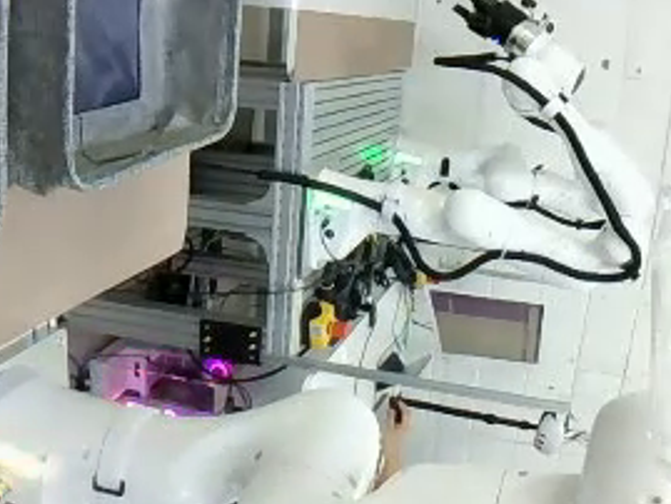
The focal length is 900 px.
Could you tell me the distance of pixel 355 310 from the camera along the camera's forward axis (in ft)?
7.387

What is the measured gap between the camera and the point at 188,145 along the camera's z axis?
749 mm

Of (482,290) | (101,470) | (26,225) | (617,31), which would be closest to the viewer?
(26,225)

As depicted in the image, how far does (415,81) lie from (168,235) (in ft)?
8.114

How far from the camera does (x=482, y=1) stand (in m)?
1.961

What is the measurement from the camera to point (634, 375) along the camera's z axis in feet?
11.321

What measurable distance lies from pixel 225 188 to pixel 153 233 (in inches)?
42.33

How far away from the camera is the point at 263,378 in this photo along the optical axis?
222.6 cm

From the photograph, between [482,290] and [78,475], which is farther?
[482,290]

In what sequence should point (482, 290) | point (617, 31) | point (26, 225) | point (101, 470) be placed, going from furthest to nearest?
point (617, 31), point (482, 290), point (101, 470), point (26, 225)

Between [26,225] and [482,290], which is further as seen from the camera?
[482,290]

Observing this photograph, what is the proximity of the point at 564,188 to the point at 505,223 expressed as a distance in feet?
2.982

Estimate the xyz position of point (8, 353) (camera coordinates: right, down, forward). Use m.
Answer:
(-0.345, 0.103, 0.912)

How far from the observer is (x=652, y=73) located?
3205 mm

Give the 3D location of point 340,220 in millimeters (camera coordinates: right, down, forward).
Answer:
(12, -71, 2038)

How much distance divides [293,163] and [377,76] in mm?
624

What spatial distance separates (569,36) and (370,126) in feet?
4.011

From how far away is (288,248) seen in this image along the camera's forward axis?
1929mm

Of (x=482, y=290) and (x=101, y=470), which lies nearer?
(x=101, y=470)

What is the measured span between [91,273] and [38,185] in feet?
0.702

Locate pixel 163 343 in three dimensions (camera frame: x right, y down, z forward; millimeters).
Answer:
(-397, 208, 2065)

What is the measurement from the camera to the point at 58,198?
72.3 cm

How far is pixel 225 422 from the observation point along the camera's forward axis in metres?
0.858
